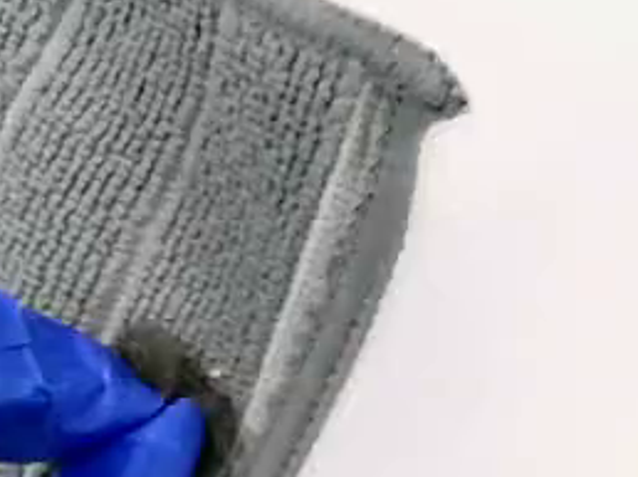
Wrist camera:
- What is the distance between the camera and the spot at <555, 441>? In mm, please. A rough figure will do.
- around 114 mm
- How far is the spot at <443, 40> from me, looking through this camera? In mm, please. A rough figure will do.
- around 121 mm
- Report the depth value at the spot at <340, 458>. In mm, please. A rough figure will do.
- around 123 mm
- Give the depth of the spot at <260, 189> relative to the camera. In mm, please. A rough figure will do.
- around 128 mm
